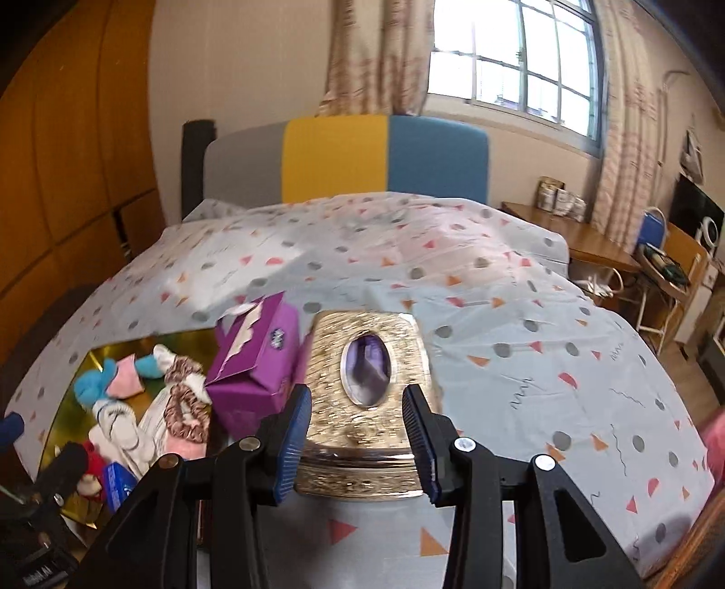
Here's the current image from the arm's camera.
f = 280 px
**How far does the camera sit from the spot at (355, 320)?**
about 27.6 cm

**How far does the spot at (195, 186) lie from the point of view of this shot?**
about 99.7 cm

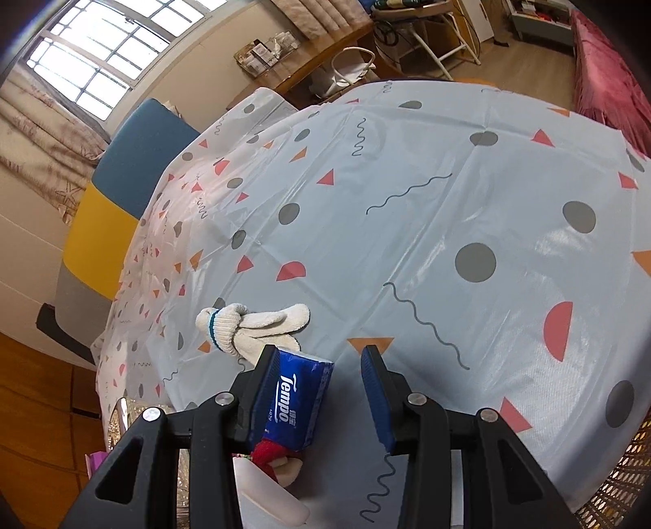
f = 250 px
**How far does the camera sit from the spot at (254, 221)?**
about 32.7 cm

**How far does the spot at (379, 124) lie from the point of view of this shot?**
about 26.0 cm

